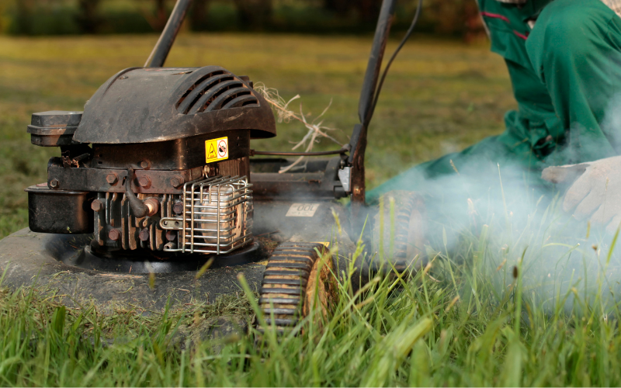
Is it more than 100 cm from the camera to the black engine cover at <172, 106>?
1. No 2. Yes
2
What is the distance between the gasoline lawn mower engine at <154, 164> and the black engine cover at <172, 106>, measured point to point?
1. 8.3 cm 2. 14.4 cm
1
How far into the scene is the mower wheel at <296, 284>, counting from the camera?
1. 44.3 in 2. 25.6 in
1
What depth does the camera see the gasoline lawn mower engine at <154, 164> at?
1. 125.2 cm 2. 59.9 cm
1
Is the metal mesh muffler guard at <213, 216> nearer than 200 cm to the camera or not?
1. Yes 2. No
1
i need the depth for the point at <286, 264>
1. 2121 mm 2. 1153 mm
2
